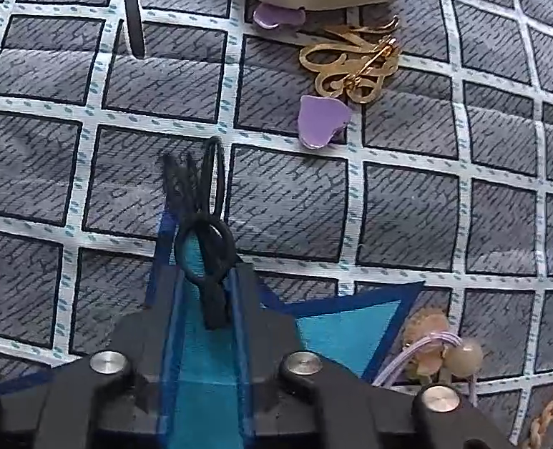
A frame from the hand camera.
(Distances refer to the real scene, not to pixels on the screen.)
### Distance, point (462,100) to point (241,111)?
Around 8.7 centimeters.

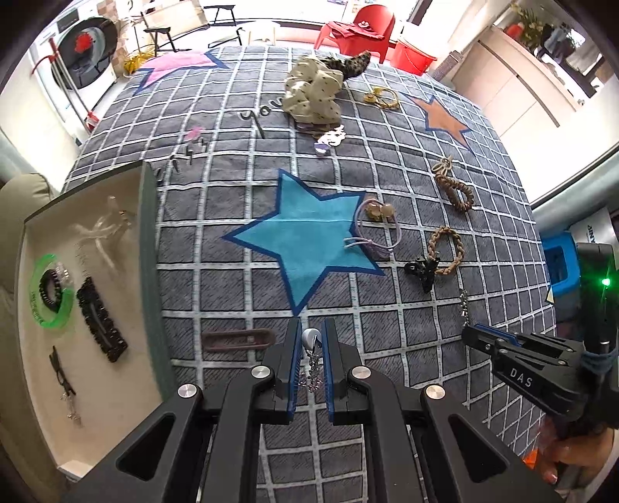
### Distance, point (412,233) to point (126,151)?
Around 34.3 centimeters.

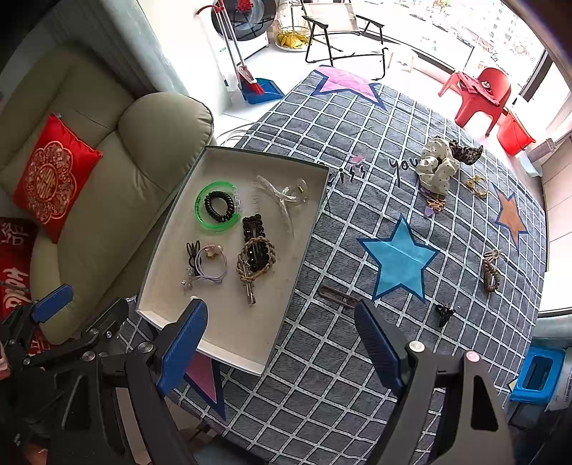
### Distance, point (152,127) to point (281,283)?
Around 57.3 centimeters.

